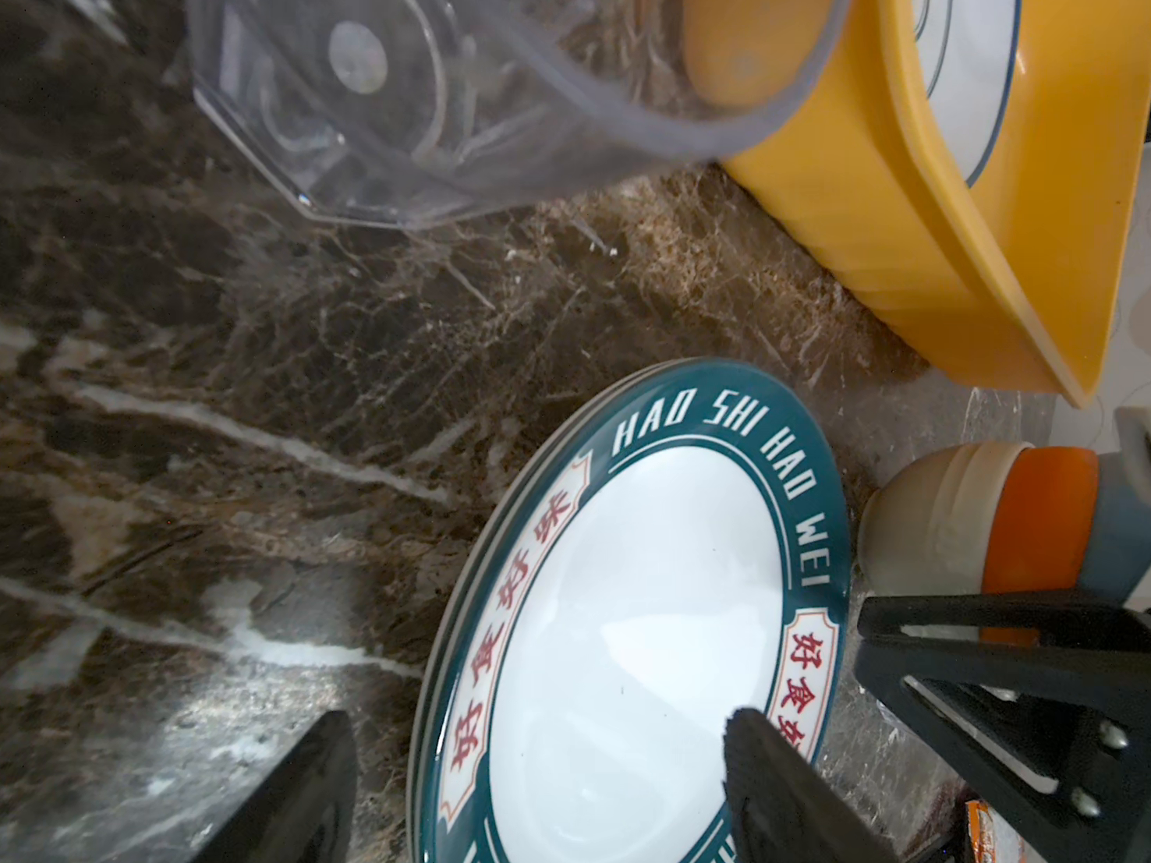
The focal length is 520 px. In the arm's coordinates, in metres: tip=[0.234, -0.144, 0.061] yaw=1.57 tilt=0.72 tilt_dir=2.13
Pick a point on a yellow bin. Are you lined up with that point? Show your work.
Yellow bin: pixel (984, 265)
Spot straight below the gripper: (464, 682)
Error right in the picture ≈ 0.169 m
Error up in the picture ≈ 0.096 m
Picture right, in the arm's axes = (cos(yaw), sin(yaw)) = (cos(1.57), sin(1.57)) = (0.001, 1.000)
Picture up, in the arm's axes = (-sin(yaw), cos(yaw)) = (-1.000, 0.001)
Move = error right × picture right + error up × picture up = 0.169 × (0.001, 1.000) + 0.096 × (-1.000, 0.001) = (-0.096, 0.169) m
New position = tip + move = (0.234, -0.144) + (-0.096, 0.169) = (0.138, 0.025) m
Length of the move = √((-0.096)² + 0.169²) = 0.194 m
Lined up (within 0.02 m)? 0.194 ≥ 0.02, so no
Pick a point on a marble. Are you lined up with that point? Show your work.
Marble: pixel (173, 421)
Spot straight below the gripper: (464, 682)
Error right in the picture ≈ -0.047 m
Error up in the picture ≈ 0.053 m
Picture right, in the arm's axes = (cos(yaw), sin(yaw)) = (cos(1.57), sin(1.57)) = (0.001, 1.000)
Picture up, in the arm's axes = (-sin(yaw), cos(yaw)) = (-1.000, 0.001)
Move = error right × picture right + error up × picture up = -0.047 × (0.001, 1.000) + 0.053 × (-1.000, 0.001) = (-0.053, -0.047) m
New position = tip + move = (0.234, -0.144) + (-0.053, -0.047) = (0.181, -0.191) m
Length of the move = √((-0.053)² + (-0.047)²) = 0.071 m
Lined up (within 0.02 m)? 0.071 ≥ 0.02, so no
